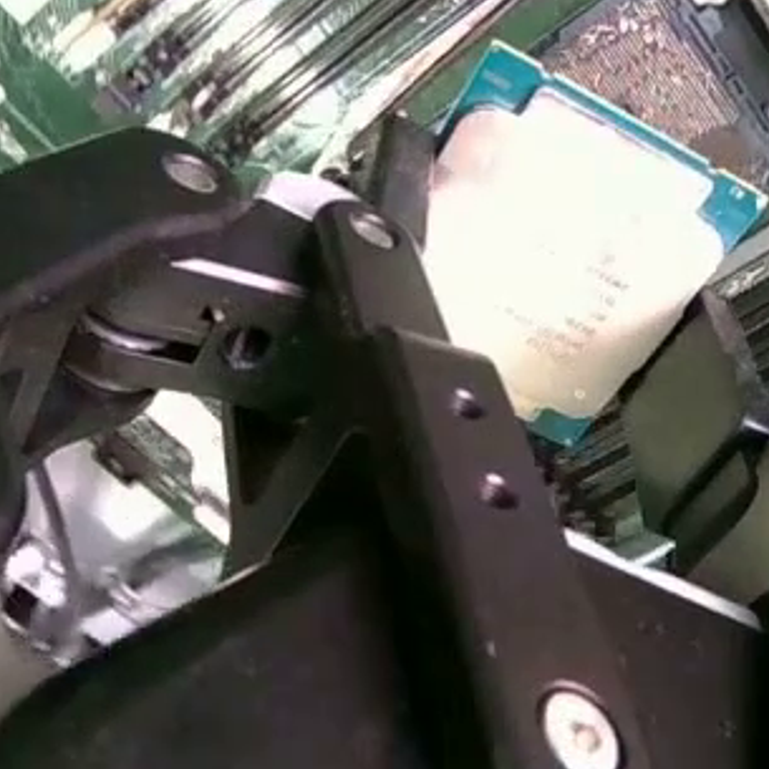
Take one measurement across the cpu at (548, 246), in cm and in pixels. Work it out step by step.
Real size ≈ 4.3 cm
Edge pixels: (431, 172), (674, 327)
Size in the image = sqrt((674 - 431)^2 + (327 - 172)^2) = 288 px
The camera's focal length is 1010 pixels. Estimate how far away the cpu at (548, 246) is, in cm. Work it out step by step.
Distance = focal length * real size / size in the image = 1010 * 4.3 / 288 = 15.1 cm
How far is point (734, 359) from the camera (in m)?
0.136
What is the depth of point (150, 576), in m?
0.292
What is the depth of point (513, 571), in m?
0.071
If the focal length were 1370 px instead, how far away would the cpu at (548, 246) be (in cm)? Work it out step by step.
Distance = focal length * real size / size in the image = 1370 * 4.3 / 288 = 20.5 cm
